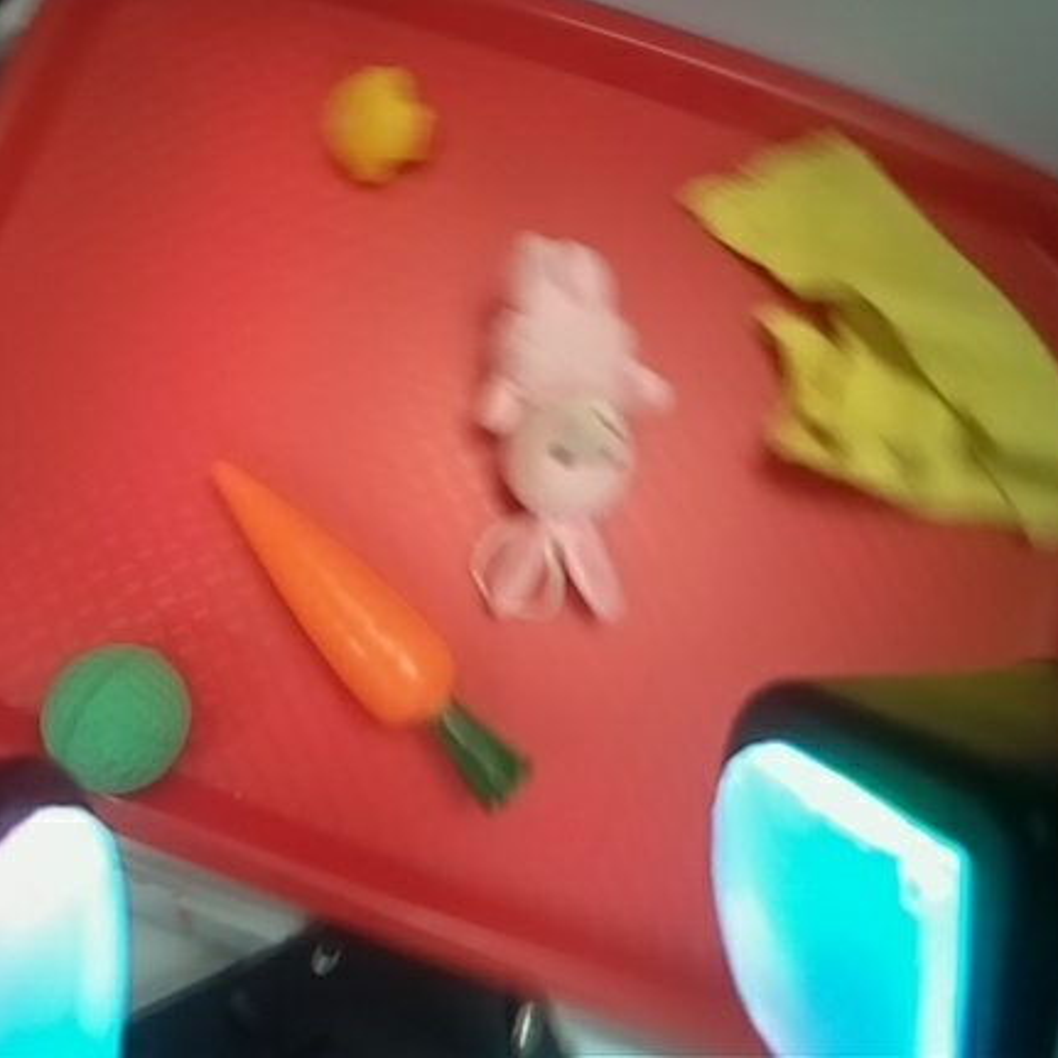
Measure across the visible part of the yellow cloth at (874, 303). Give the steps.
True span ≈ 13.9 cm
Edges: (806, 139), (966, 522)
Span in the image = sqrt((966 - 806)^2 + (522 - 139)^2) = 415 px
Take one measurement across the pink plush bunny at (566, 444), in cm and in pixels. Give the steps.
True span ≈ 10.8 cm
Edges: (529, 618), (605, 262)
Span in the image = sqrt((605 - 529)^2 + (618 - 262)^2) = 364 px
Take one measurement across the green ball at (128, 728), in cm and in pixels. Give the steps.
True span ≈ 3.9 cm
Edges: (68, 668), (168, 768)
Span in the image = sqrt((168 - 68)^2 + (768 - 668)^2) = 141 px
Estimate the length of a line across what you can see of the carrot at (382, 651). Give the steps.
True span ≈ 12.5 cm
Edges: (217, 486), (517, 786)
Span in the image = sqrt((517 - 217)^2 + (786 - 486)^2) = 424 px
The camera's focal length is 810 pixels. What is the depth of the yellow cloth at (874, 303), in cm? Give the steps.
Depth = focal length * true span / span in the image = 810 * 13.9 / 415 = 27.1 cm
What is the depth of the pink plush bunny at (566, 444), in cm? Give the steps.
Depth = focal length * true span / span in the image = 810 * 10.8 / 364 = 24.0 cm
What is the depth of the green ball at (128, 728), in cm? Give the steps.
Depth = focal length * true span / span in the image = 810 * 3.9 / 141 = 22.4 cm
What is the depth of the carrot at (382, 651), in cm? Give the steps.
Depth = focal length * true span / span in the image = 810 * 12.5 / 424 = 23.9 cm
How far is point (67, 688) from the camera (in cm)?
21.6
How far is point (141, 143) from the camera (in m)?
0.270
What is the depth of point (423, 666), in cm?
22.2
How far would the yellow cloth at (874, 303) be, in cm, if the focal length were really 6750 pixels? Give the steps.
Depth = focal length * true span / span in the image = 6750 * 13.9 / 415 = 226.1 cm
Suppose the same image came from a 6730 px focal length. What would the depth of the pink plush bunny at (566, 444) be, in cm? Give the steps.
Depth = focal length * true span / span in the image = 6730 * 10.8 / 364 = 199.7 cm
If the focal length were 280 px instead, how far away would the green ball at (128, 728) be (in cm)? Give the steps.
Depth = focal length * true span / span in the image = 280 * 3.9 / 141 = 7.7 cm
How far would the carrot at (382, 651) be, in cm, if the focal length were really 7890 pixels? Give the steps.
Depth = focal length * true span / span in the image = 7890 * 12.5 / 424 = 232.6 cm
